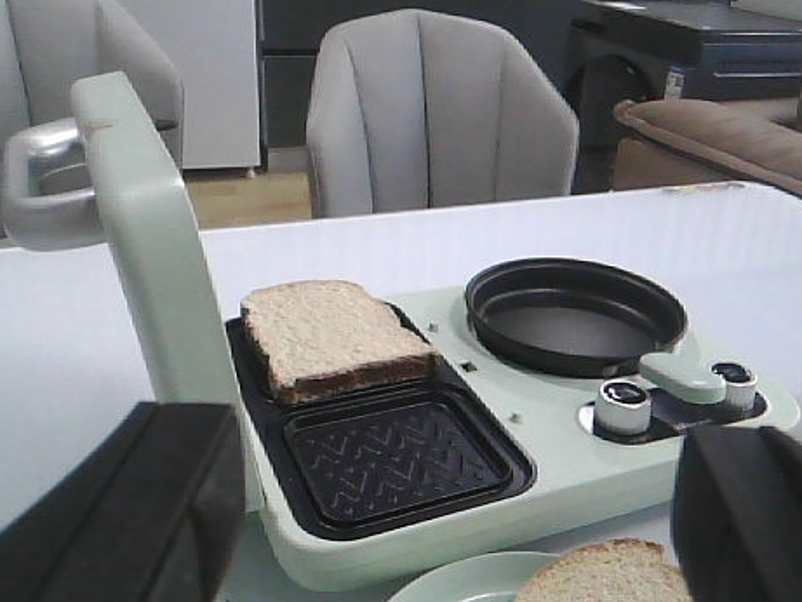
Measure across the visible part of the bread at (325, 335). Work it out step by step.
True span ≈ 9.9 cm
Opposite edges: (258, 350), (399, 320)
Span in pixels = √((399 - 258)² + (350 - 320)²) = 144 px
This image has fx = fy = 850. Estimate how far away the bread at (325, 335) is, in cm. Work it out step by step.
Depth = focal length · true span / span in pixels = 850 · 9.9 / 144 = 58.4 cm
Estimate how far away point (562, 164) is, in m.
1.479
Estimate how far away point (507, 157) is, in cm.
151.6
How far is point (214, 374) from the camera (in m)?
0.343
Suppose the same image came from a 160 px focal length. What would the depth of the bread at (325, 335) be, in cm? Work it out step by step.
Depth = focal length · true span / span in pixels = 160 · 9.9 / 144 = 11.0 cm
